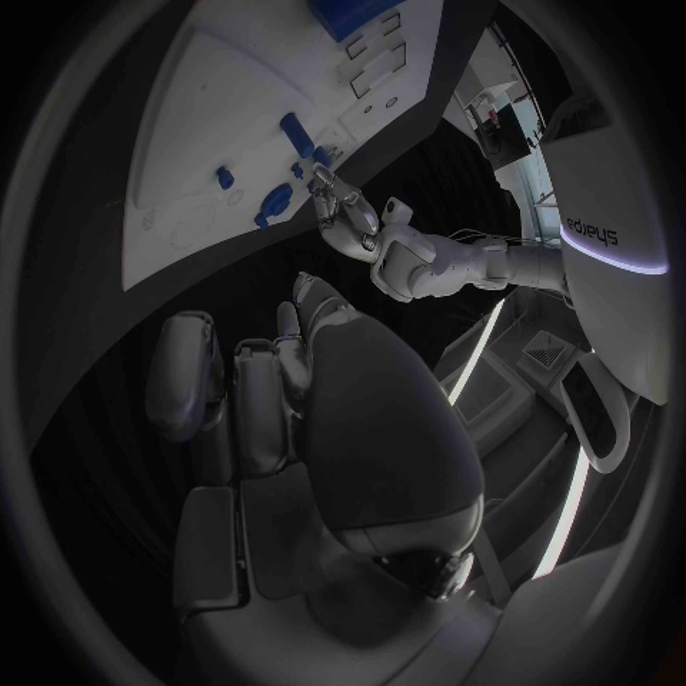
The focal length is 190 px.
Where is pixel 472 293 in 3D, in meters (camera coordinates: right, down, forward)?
(0.941, -0.272, 1.143)

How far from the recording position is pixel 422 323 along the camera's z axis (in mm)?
1147

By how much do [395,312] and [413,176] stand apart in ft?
2.232

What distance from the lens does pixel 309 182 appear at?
1.100ft

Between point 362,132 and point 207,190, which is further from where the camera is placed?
point 362,132

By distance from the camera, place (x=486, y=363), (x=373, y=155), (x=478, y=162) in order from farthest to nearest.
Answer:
(x=486, y=363) → (x=478, y=162) → (x=373, y=155)

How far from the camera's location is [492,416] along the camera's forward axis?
68.19 inches

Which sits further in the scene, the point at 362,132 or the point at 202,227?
the point at 362,132

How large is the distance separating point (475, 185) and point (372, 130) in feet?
4.184

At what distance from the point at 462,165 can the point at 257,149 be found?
1465 mm

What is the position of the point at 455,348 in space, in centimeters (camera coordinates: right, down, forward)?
(158.2, 6.4, 232.6)

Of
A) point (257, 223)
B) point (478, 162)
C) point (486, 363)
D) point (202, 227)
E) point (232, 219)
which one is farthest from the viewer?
point (486, 363)

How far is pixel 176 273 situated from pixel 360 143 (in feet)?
1.256

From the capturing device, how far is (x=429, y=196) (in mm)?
978

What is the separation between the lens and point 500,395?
70.04 inches

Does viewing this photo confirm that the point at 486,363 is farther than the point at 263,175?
Yes

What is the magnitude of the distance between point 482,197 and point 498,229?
0.240 meters

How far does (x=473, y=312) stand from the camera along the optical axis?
1181 mm

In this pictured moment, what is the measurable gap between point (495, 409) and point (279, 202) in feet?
8.369

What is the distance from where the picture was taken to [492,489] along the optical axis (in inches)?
60.08

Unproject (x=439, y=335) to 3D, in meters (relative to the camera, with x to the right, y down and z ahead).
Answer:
(0.682, -0.038, 1.193)

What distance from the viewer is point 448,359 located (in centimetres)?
230.2

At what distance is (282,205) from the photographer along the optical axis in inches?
11.75
